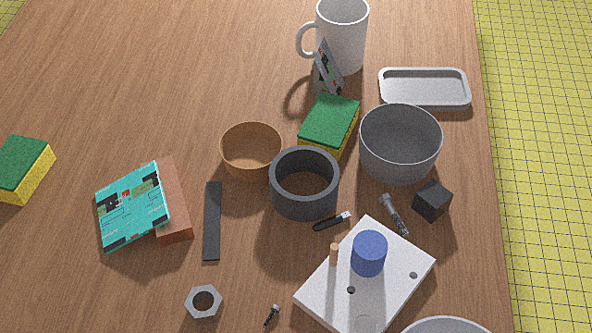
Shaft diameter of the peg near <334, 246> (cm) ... 1.0 centimetres
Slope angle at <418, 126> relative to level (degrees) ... 84 deg
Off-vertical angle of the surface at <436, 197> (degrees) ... 90 deg
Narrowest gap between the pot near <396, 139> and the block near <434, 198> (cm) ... 1.8 centimetres
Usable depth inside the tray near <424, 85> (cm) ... 0.8 centimetres
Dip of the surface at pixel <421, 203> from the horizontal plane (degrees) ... 89 deg
